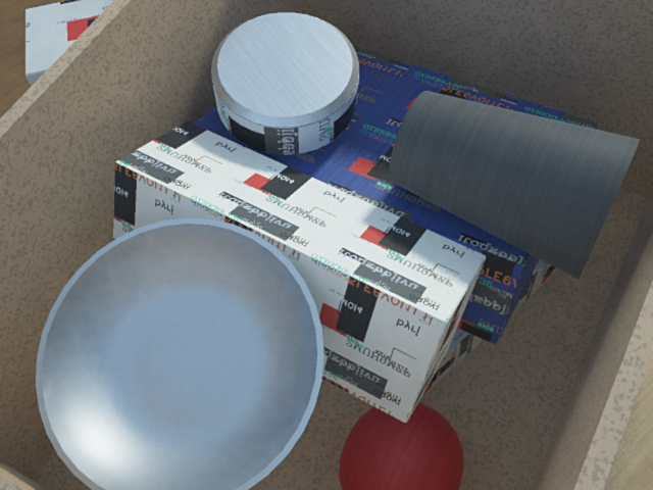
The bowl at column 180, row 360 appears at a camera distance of 37.2 cm.
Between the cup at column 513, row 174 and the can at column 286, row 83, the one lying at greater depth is the can.
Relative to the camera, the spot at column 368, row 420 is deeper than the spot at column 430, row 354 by 6.8 cm.
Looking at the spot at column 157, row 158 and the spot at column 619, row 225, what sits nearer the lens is the spot at column 157, row 158.
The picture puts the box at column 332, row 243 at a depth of 36.4 cm.
